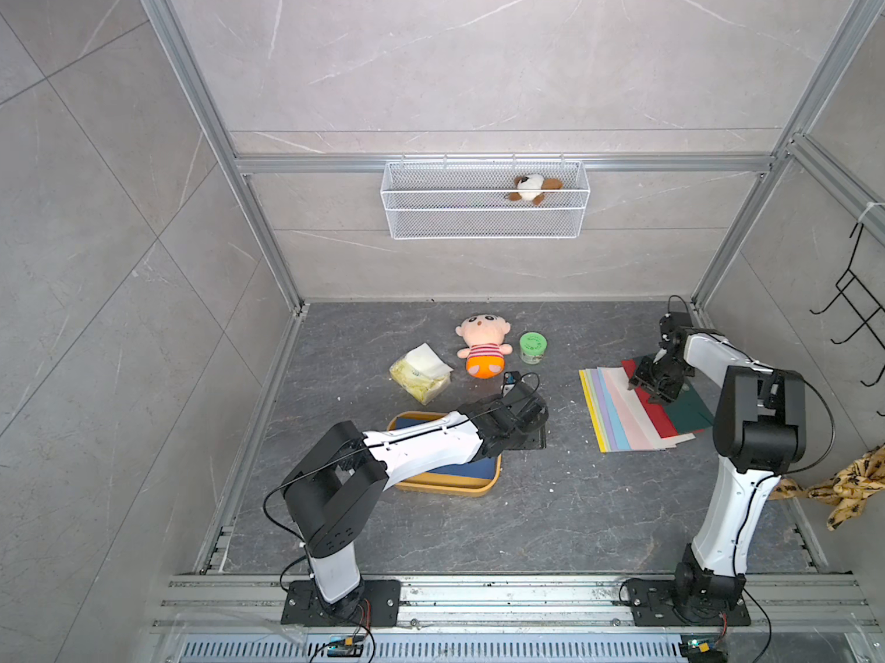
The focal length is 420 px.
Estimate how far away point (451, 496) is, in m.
0.87
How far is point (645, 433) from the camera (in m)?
0.95
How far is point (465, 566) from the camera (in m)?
0.79
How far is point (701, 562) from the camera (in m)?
0.65
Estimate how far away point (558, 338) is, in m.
1.14
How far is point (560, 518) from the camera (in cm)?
84.7
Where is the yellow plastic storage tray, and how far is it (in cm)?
(464, 479), 86.5 cm
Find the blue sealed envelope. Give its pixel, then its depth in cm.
(484, 467), 87.2 cm
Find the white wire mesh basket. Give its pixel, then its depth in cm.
(514, 199), 90.2 cm
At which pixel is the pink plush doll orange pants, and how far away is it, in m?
(484, 332), 1.050 m
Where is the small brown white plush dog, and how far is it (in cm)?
(524, 182), 89.3 cm
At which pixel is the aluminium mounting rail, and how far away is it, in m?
(833, 602), 0.761 m
